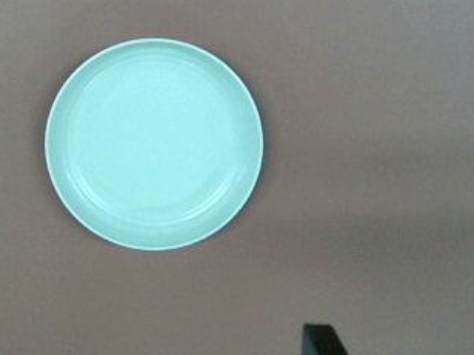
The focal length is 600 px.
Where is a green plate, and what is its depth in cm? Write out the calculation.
Location: (156, 132)
Endpoints: (45, 144), (262, 144)
Apparent span = 262 - 45 = 217 px
True span ~ 19.8 cm
Depth = focal length * true span / apparent span = 600 * 19.8 / 217 = 54.7 cm
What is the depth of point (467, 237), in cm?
58.5
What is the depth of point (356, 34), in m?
0.551
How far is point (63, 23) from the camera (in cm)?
54.8
